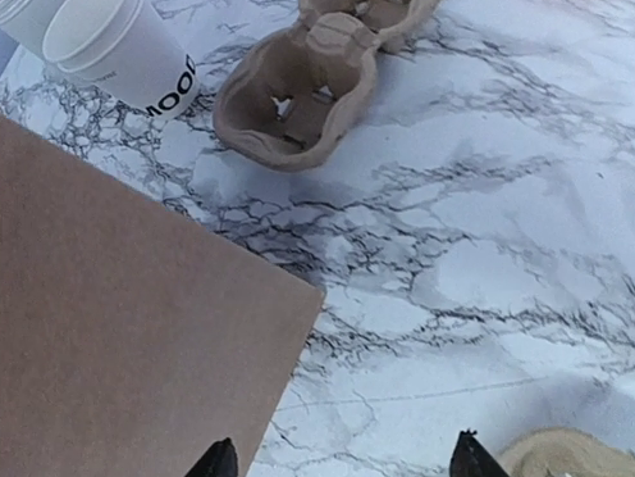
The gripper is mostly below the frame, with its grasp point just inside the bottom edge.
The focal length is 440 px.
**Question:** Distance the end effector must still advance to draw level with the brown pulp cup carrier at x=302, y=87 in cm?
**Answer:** About 27.9 cm, forward only.

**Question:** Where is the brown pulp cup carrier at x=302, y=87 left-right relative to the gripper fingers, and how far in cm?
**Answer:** Roughly 2.7 cm left.

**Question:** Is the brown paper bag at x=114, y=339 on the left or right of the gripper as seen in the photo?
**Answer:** Left for the brown paper bag at x=114, y=339.

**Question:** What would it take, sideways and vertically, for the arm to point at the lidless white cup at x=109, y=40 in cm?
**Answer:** Shift it 15.6 cm left and 9.8 cm up.

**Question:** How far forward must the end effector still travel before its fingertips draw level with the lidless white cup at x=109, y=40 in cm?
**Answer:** The lidless white cup at x=109, y=40 is 22.5 cm ahead.

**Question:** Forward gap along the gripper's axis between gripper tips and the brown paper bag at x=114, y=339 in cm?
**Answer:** 3.5 cm along the approach axis.

